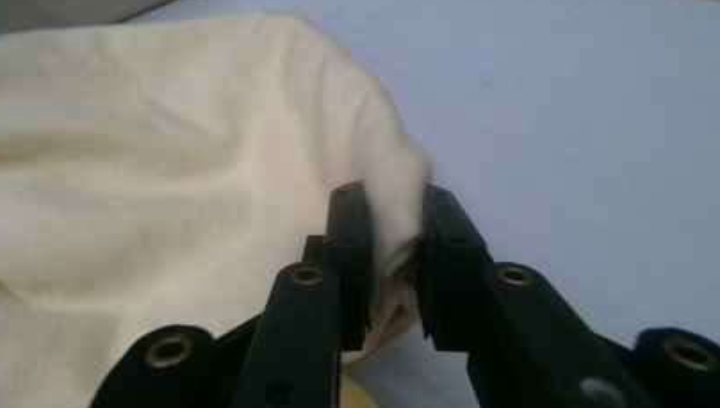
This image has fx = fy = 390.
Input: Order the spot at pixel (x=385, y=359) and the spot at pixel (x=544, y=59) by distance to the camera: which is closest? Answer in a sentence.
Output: That would be the spot at pixel (x=385, y=359).
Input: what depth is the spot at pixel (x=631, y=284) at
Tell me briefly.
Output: 12.6 centimetres from the camera.
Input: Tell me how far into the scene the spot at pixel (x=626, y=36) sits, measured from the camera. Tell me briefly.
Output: Looks like 21.6 centimetres.
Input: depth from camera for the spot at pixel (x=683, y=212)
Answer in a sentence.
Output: That's 14.1 centimetres.
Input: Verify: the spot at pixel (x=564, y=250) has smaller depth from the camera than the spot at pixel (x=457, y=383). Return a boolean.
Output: False
